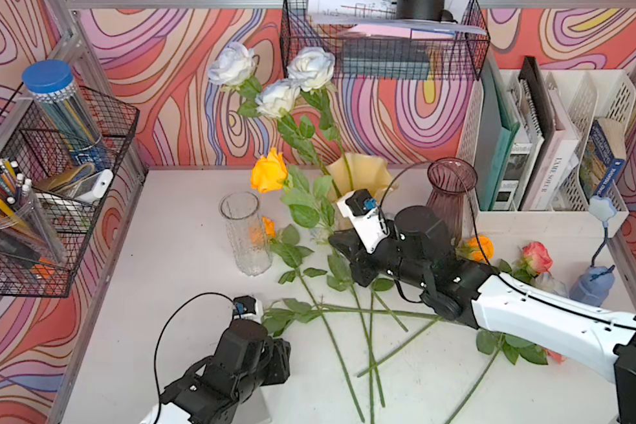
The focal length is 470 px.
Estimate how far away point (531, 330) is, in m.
0.549
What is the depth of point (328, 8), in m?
0.878
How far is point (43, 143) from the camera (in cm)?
76.1
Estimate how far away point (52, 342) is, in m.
0.913
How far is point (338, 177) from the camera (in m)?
0.930
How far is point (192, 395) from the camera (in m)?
0.607
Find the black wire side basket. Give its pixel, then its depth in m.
(17, 219), 0.625 m
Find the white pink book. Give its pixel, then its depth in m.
(561, 144), 0.893 m
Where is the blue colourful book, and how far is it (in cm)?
(603, 160), 101.8 cm
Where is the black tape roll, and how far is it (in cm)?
(431, 6), 83.7 cm
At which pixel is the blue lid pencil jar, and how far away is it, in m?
(52, 82), 0.701 m
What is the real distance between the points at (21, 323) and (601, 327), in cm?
90.3
